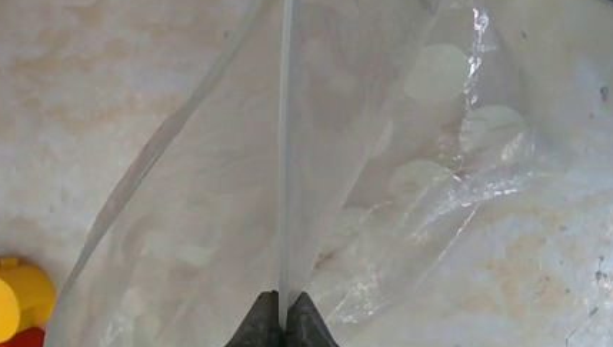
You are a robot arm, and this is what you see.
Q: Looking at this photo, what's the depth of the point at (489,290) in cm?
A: It's roughly 29.7 cm from the lens.
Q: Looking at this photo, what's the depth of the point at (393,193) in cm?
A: It's roughly 29.7 cm from the lens.
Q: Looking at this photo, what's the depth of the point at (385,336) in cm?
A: It's roughly 31.1 cm from the lens.
